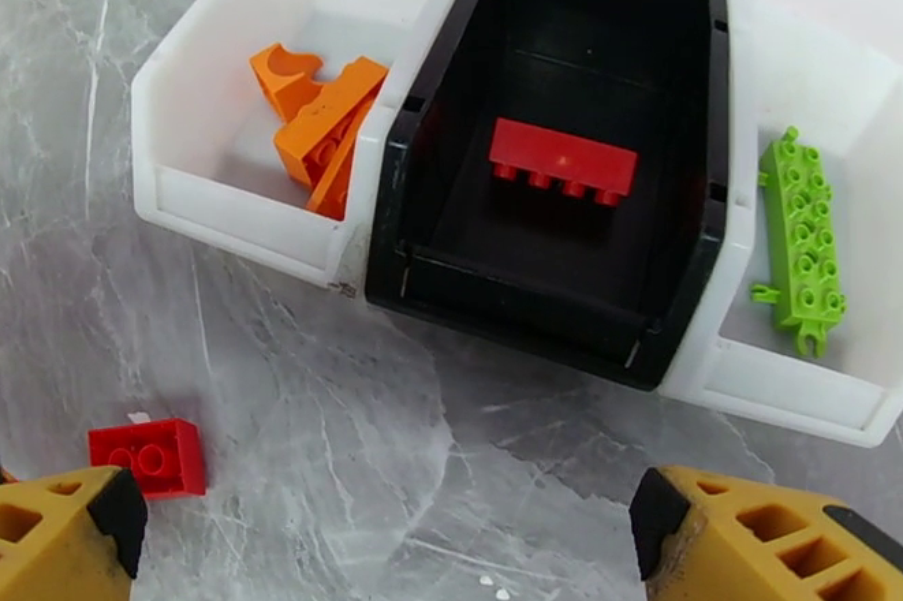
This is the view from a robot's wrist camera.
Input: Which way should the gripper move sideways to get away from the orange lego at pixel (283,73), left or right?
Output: right
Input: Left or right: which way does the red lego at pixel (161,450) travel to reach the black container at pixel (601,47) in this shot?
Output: right
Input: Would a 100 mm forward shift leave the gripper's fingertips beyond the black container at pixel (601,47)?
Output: No.
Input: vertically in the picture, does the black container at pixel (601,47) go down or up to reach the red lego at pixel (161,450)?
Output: down
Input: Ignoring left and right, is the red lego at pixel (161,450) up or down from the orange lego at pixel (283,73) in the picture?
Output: down
